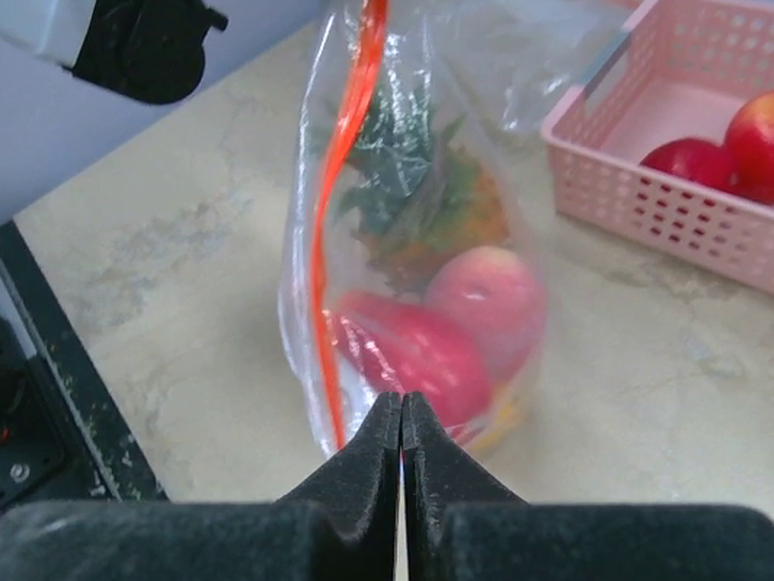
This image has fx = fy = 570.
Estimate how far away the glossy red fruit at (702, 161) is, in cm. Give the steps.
True size ≈ 5.6 cm
Opposite edges: (658, 148), (736, 172)
Apparent size = √((736 - 658)² + (172 - 148)²) = 82 px
Distance = focal length · true size / apparent size = 570 · 5.6 / 82 = 38.9 cm
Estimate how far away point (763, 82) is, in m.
0.490
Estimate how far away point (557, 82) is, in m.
0.566
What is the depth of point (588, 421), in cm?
39.5
